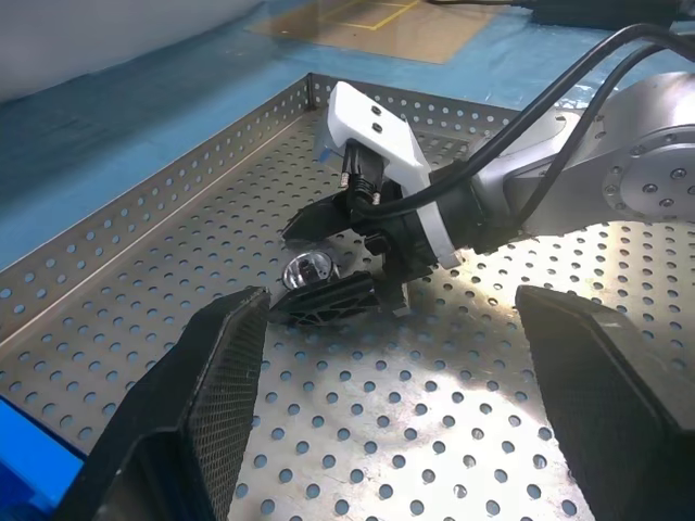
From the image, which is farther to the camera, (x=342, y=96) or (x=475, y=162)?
(x=342, y=96)

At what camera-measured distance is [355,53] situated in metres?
0.623

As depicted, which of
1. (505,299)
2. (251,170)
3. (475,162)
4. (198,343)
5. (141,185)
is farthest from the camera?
(251,170)

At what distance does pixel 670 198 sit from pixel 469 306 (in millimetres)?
120

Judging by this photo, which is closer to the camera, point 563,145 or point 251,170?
point 563,145

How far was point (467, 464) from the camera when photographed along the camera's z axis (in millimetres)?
199

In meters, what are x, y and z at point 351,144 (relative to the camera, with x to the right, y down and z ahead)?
(0.002, -0.058, 0.204)

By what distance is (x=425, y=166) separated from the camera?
0.223 meters

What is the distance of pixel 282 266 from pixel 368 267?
0.198 feet

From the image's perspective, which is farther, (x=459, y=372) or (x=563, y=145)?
(x=459, y=372)

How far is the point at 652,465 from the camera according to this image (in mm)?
60

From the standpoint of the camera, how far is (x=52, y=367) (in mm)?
245

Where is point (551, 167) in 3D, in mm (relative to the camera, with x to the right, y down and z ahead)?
(96, -46, 198)

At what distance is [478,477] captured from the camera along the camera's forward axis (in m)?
0.194

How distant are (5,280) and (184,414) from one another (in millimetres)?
264

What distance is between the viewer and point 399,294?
0.800ft

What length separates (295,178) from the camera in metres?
0.384

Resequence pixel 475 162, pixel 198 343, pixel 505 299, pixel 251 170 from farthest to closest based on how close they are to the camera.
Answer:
1. pixel 251 170
2. pixel 505 299
3. pixel 475 162
4. pixel 198 343

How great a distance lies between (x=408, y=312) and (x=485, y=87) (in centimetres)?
39.0

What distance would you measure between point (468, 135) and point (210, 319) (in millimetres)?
396

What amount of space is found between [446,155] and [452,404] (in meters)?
0.260

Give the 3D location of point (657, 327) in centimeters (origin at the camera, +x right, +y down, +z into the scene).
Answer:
(18.7, 3.7, 25.2)

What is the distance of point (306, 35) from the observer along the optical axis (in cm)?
69.3
